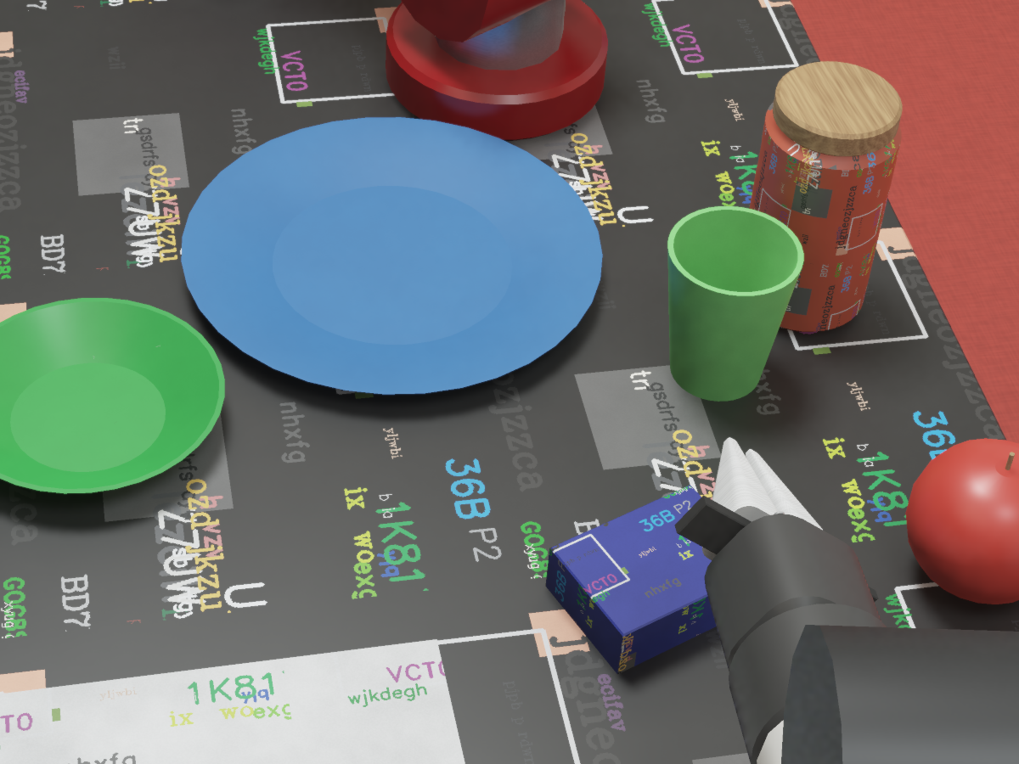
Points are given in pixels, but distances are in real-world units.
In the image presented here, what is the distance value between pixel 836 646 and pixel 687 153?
0.85 meters

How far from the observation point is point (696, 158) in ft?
4.32

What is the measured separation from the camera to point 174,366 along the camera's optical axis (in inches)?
45.07

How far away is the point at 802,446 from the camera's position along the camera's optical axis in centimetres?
114.5

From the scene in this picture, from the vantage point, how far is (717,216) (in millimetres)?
1147

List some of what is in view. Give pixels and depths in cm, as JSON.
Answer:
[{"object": "plate", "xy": [102, 394], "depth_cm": 113.7}]

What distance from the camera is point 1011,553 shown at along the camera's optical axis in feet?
3.36

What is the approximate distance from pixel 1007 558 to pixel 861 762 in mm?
576

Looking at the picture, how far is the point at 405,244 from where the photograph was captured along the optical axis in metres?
1.24

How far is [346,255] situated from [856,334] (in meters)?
0.29

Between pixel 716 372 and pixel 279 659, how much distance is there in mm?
288

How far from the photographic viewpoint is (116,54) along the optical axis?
135.8 centimetres

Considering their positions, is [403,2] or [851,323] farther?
[403,2]

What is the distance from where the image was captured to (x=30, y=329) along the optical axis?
1.15 m

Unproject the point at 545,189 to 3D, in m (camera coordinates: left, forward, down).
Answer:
(-0.021, 1.264, -0.114)

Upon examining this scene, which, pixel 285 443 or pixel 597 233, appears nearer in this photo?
pixel 285 443

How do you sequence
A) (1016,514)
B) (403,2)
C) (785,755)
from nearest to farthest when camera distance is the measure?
(785,755)
(1016,514)
(403,2)

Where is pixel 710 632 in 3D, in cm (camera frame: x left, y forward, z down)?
(-9.9, 105.0, 12.3)
